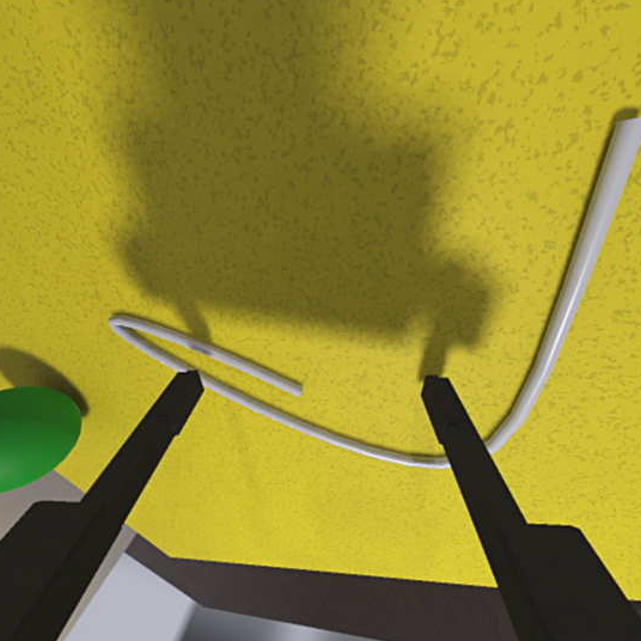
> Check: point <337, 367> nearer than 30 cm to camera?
yes
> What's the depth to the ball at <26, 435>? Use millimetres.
around 158 mm
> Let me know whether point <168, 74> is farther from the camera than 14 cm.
no
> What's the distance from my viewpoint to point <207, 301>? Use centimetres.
around 12.7 cm
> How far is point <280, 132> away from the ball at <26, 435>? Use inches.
around 9.0 in
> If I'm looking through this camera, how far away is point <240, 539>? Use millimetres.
around 277 mm
